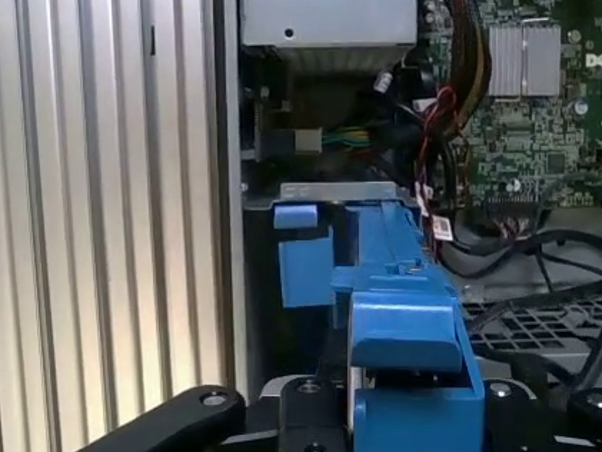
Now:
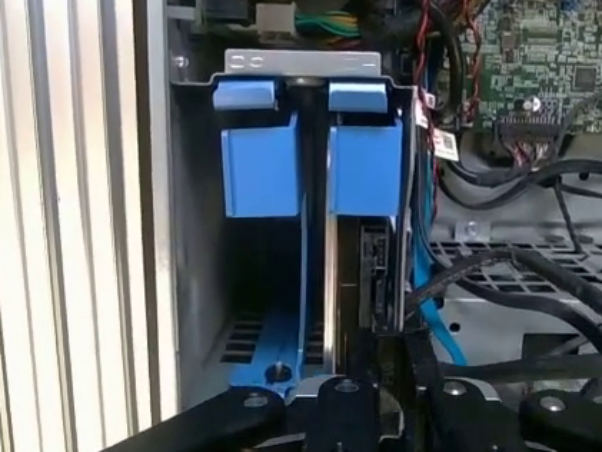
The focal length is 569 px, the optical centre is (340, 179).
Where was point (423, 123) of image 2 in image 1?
[425, 213]
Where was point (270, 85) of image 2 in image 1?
[314, 208]
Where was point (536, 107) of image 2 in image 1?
[517, 188]
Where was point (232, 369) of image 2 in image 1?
hidden
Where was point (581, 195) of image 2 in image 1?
[559, 262]
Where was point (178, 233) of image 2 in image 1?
[246, 321]
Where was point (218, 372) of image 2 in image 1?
hidden
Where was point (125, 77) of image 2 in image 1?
[168, 173]
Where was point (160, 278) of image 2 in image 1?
[235, 356]
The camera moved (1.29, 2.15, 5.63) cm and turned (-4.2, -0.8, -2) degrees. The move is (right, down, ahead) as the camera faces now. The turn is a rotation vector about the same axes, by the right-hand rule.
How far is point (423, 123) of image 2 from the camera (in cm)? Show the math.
Same point in image 1: (425, 213)
Lens distortion: small
Corrected for the turn = (425, 213) rotated by (4.2, 0.8, 2) degrees = (432, 174)
Parallax in y = 174 - 123 = 51 px
Pixels from centre = 174 - 179 = -5 px
Depth = (focal length × move down - pixels from centre × move ahead) / parallax = (569 × 2.15 - (-5) × 5.63) / 51 = (1223.35 - (-28.15)) / 51 = 1251.5 / 51 = 24.5 cm
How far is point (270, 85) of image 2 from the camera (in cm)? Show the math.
Same point in image 1: (314, 208)
Lens distortion: small
Corrected for the turn = (314, 208) rotated by (4.2, 0.8, 2) degrees = (322, 165)
Parallax in y = 165 - 85 = 80 px
Pixels from centre = 165 - 179 = -14 px
Depth = (focal length × move down - pixels from centre × move ahead) / parallax = (569 × 2.15 - (-14) × 5.63) / 80 = (1223.35 - (-78.82)) / 80 = 1302.17 / 80 = 16.3 cm
